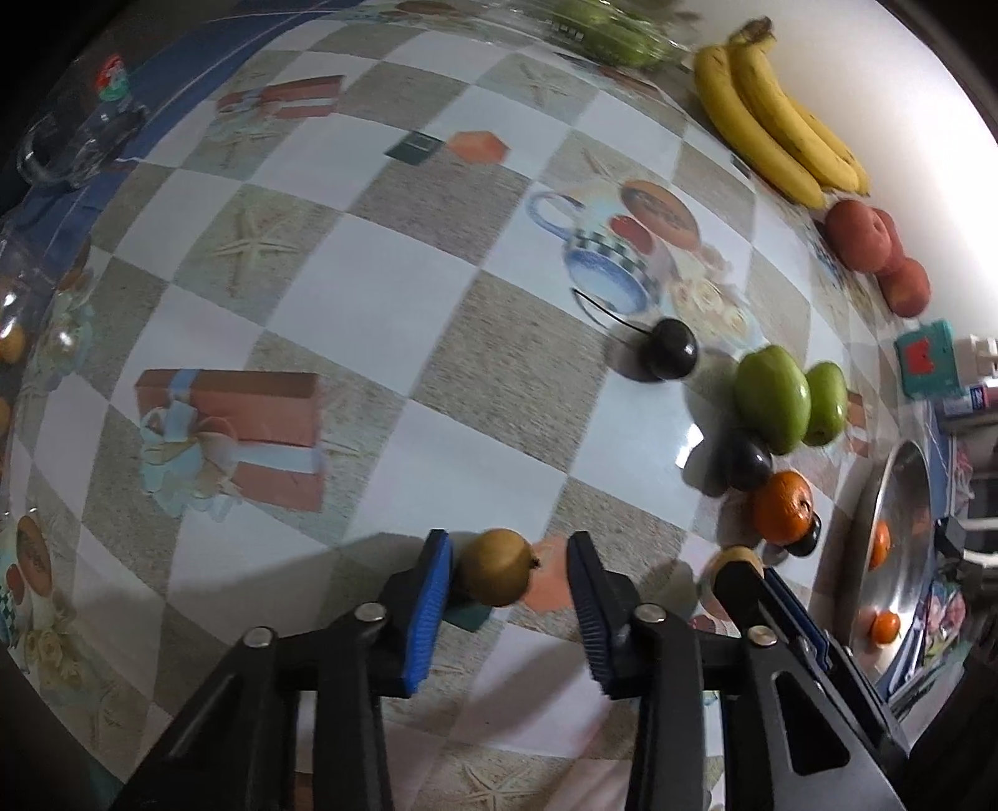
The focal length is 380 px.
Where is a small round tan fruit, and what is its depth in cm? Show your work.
Location: (497, 561)
Opposite edges: (460, 555), (529, 577)
Size in pixels = √((529 − 460)² + (577 − 555)²) = 72 px
True size ≈ 2.2 cm
Distance from the camera = focal length × true size ÷ size in pixels = 380 × 2.2 ÷ 72 = 11.6 cm
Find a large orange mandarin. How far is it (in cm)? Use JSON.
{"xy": [781, 505], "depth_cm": 14.4}
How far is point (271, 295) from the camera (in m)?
0.124
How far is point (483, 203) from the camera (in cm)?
14.8
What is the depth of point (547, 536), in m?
0.141
